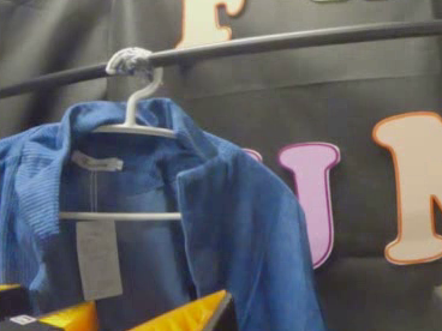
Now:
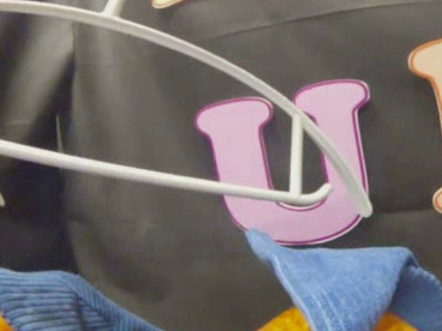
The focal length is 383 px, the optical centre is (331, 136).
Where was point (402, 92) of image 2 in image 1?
[371, 156]
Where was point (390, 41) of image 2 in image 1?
[364, 111]
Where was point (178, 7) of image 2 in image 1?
[195, 63]
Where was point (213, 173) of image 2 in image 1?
hidden
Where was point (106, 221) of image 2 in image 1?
hidden
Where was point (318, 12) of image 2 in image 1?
[306, 81]
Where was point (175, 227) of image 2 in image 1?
hidden
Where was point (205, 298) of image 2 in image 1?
hidden
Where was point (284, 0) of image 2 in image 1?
[279, 68]
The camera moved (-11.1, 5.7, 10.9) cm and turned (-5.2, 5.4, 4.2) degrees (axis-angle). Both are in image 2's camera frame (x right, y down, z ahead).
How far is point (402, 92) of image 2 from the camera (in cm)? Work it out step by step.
Match in image 1: (371, 156)
Lens distortion: too large to triangulate
Depth ≈ 59.4 cm
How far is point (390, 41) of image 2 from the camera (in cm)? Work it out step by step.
Match in image 1: (364, 111)
Lens distortion: too large to triangulate
Depth ≈ 60.3 cm
